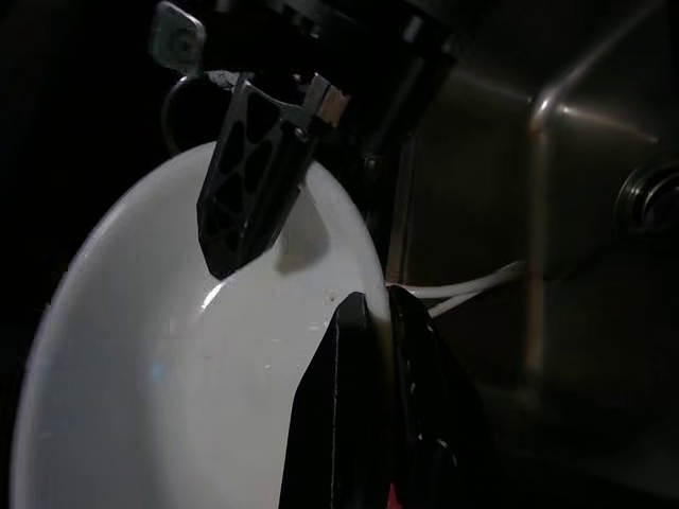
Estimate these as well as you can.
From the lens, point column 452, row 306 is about 491 mm away.
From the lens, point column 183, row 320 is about 166 mm away.
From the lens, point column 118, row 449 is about 157 mm away.
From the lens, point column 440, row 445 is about 62 mm away.
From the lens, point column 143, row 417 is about 162 mm away.
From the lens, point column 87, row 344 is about 166 mm away.
